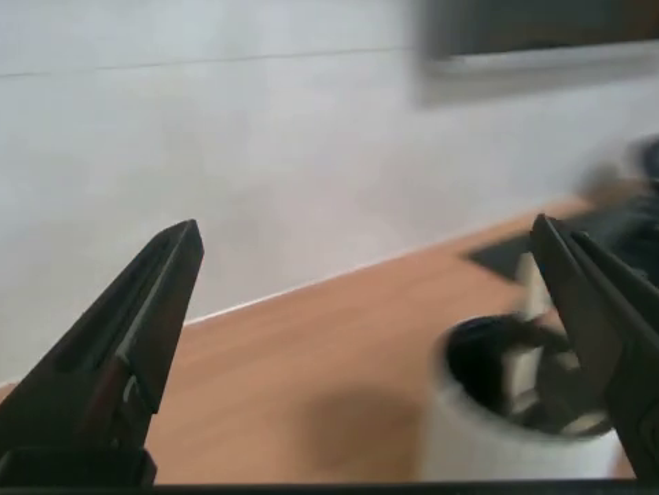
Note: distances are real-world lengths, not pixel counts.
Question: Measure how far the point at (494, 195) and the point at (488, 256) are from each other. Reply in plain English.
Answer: roughly 0.173 m

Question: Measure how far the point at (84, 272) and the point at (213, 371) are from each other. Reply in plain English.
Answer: Roughly 0.229 m.

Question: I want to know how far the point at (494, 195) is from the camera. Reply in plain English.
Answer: Close to 1.055 m.

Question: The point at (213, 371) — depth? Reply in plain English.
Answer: It's roughly 0.636 m from the lens.

